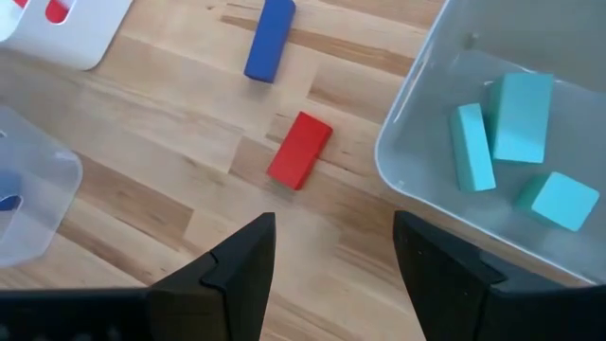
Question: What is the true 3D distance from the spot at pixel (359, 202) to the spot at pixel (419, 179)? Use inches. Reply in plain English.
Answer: The distance from the spot at pixel (359, 202) to the spot at pixel (419, 179) is 2.1 in.

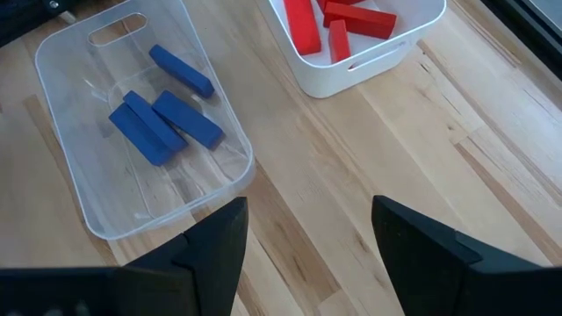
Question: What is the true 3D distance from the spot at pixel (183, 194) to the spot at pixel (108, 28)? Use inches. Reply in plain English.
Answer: The distance from the spot at pixel (183, 194) to the spot at pixel (108, 28) is 9.0 in.

